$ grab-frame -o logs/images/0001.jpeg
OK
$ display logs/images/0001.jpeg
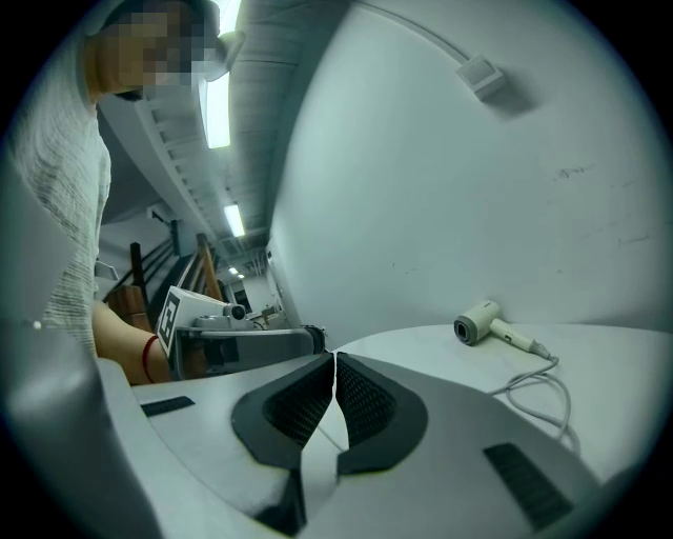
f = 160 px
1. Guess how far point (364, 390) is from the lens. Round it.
about 3 inches
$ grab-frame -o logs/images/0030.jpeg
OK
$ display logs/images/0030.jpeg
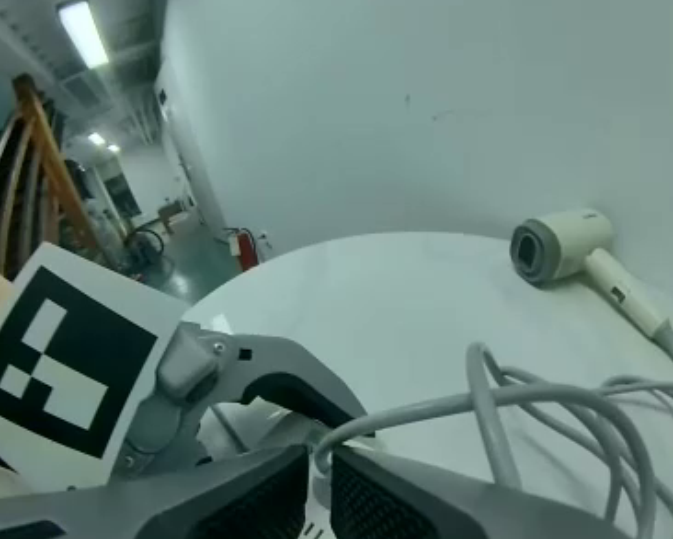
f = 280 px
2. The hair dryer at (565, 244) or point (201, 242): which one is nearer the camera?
the hair dryer at (565, 244)
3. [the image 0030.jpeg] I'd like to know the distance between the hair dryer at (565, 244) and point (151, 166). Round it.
about 194 inches
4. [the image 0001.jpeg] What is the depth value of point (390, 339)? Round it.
about 19 inches
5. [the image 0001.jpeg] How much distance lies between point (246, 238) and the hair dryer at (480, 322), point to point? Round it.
about 160 inches
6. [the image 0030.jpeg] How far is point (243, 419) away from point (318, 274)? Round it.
about 10 inches
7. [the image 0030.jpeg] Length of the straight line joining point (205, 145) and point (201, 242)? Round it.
about 70 inches
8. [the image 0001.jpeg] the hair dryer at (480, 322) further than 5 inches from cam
yes
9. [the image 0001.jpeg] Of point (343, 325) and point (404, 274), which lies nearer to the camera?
point (404, 274)
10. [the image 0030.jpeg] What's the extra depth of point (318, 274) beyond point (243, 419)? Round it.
about 9 inches
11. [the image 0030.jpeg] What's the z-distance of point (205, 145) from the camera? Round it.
about 80 inches
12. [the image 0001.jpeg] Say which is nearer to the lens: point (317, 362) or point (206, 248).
point (317, 362)
